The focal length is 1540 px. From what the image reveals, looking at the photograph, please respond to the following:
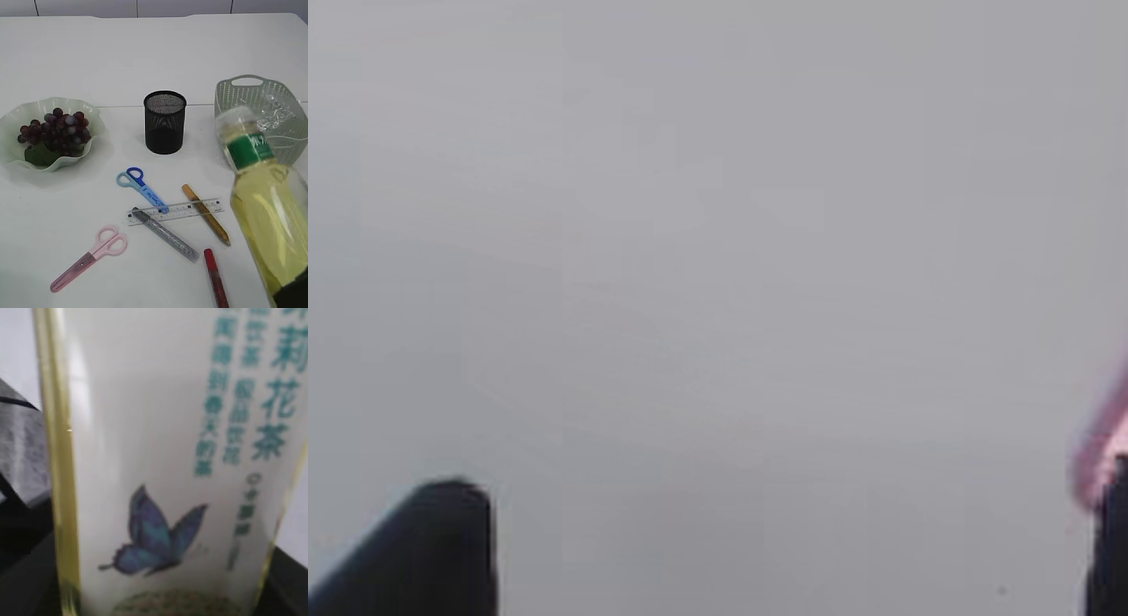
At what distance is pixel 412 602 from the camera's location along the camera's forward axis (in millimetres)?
99

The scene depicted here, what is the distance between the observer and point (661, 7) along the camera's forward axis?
300 mm

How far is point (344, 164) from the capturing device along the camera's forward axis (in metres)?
0.293

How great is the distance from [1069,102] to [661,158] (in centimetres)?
8.5

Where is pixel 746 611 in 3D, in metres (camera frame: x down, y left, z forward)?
(0.059, -0.006, 0.309)

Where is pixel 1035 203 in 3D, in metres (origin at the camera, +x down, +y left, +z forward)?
(-0.021, -0.065, 0.313)

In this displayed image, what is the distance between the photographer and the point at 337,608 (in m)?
0.099

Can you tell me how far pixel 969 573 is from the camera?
31.5cm

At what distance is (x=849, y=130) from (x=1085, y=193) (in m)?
0.051

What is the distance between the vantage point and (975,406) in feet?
1.027

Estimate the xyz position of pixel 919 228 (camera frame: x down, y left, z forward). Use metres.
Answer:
(-0.016, -0.041, 0.309)

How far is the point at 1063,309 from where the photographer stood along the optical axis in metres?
0.315

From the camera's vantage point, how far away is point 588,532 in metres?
0.303

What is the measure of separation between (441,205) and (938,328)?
0.101 meters

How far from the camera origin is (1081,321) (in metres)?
0.315

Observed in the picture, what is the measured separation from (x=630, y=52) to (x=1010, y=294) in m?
0.091

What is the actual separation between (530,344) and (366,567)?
196 millimetres

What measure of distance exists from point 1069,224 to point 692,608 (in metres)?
0.108
